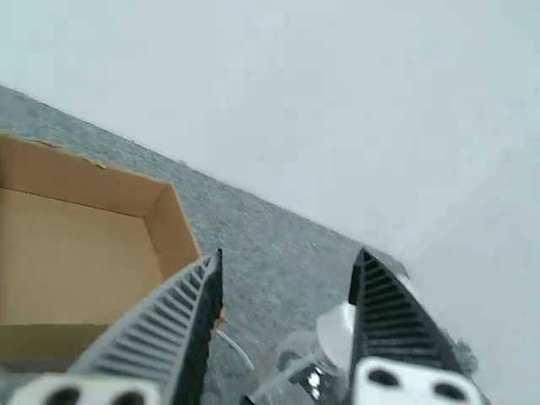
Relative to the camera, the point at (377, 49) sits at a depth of 0.555 m.
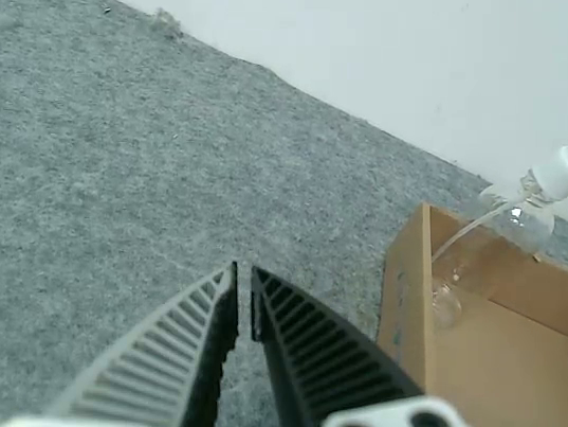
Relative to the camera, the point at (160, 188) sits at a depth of 0.348 m.
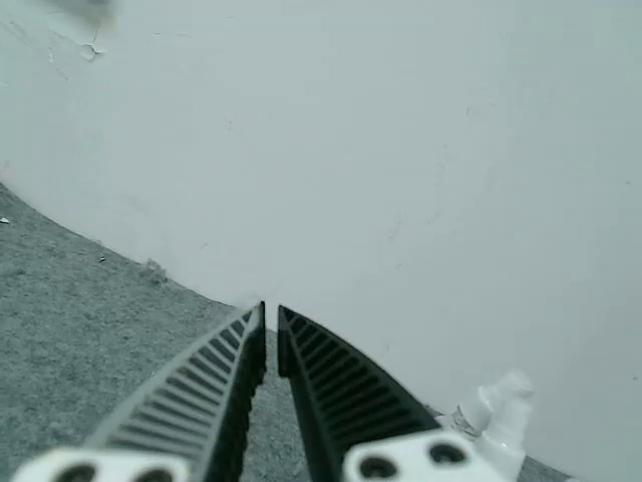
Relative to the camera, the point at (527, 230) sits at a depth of 0.400 m.
